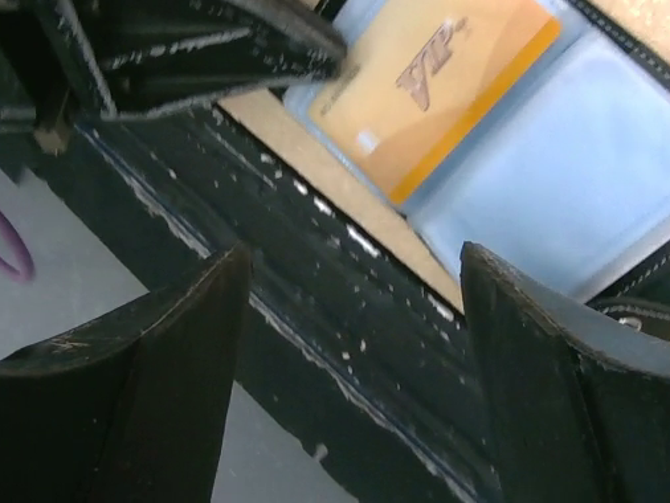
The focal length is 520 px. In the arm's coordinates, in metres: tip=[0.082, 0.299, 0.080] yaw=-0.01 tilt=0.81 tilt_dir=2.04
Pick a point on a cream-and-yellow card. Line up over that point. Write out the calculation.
Cream-and-yellow card: at (458, 32)
Spot straight below the gripper: (419, 216)
Error right in the image ≈ 0.014 m
Error up in the image ≈ 0.067 m
Image right, in the arm's axes = (cos(yaw), sin(yaw)) = (cos(-0.01), sin(-0.01)) = (1.000, -0.010)
Image up, in the arm's axes = (-sin(yaw), cos(yaw)) = (0.010, 1.000)
Move = error right × image right + error up × image up = 0.014 × (1.000, -0.010) + 0.067 × (0.010, 1.000) = (0.015, 0.067) m
Goal = tip + move = (0.082, 0.299) + (0.015, 0.067) = (0.097, 0.366) m
Length of the move = √(0.015² + 0.067²) = 0.069 m
Lined up to begin with (within 0.02 m)? 0.069 ≥ 0.02, so no
